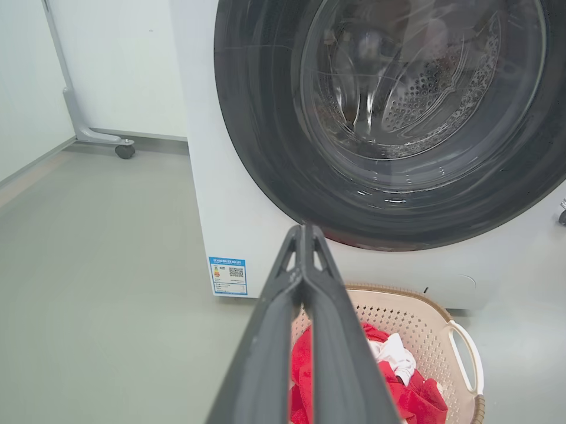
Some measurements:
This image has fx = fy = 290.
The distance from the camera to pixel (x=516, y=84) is 36.1 cm.
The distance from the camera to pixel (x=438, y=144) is 43.4 cm.
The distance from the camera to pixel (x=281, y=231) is 50.9 cm.
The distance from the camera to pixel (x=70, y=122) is 116.3 cm.
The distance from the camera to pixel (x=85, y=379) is 49.4 cm.
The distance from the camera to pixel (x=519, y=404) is 50.5 cm.
